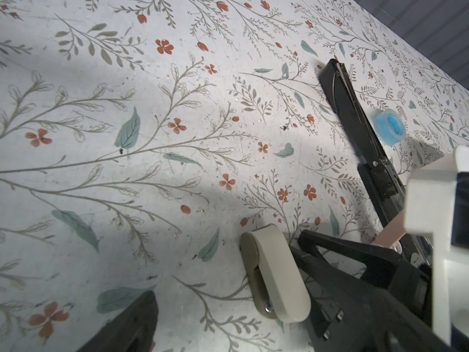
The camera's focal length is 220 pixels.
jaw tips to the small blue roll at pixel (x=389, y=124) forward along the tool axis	260 millimetres
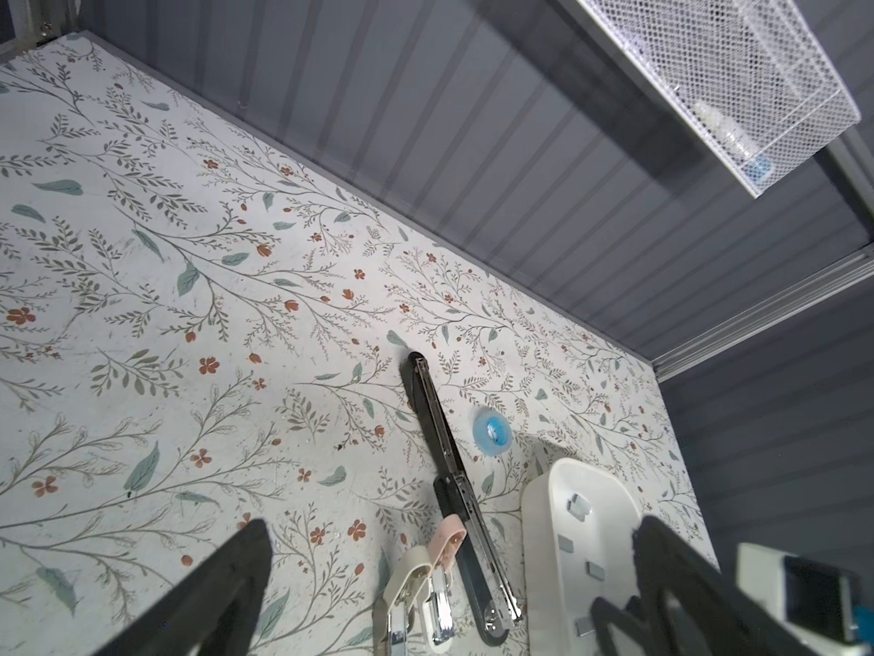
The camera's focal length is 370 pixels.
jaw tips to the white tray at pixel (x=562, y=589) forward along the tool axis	152 millimetres
